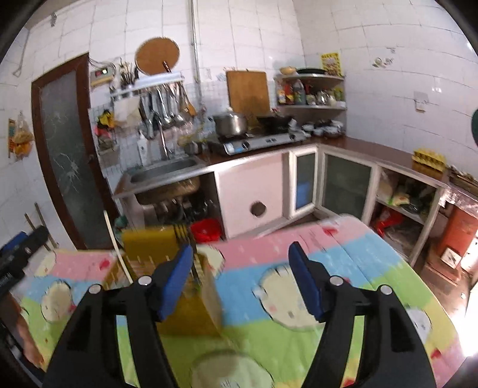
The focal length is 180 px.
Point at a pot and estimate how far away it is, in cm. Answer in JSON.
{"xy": [231, 124], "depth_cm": 120.7}
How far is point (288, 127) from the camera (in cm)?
145.8
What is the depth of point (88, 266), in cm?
35.4
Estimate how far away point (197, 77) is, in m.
1.282
